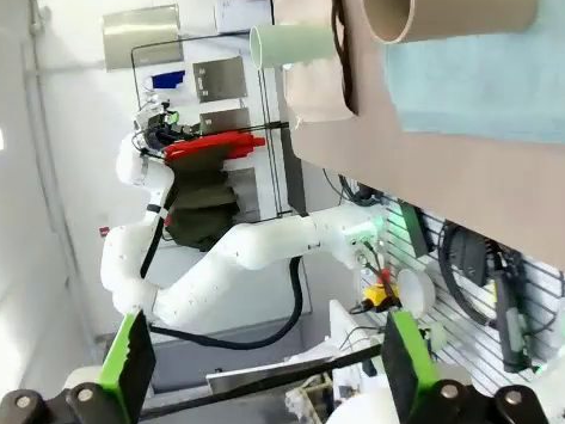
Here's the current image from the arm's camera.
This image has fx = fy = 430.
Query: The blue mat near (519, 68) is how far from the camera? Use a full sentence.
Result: The depth of the blue mat near (519, 68) is 0.38 metres.
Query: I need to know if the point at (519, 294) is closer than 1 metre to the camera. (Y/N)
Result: Y.
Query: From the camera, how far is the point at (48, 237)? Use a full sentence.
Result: Looking through the camera, the point at (48, 237) is about 4.07 metres away.
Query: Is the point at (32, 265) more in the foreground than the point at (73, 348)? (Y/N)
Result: Y.
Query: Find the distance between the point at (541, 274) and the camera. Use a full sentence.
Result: The point at (541, 274) has a depth from the camera of 0.58 metres.
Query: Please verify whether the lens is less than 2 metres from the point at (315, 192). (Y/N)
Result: N.
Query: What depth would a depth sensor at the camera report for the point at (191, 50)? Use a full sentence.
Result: From the viewpoint of this photo, the point at (191, 50) is 4.23 metres away.
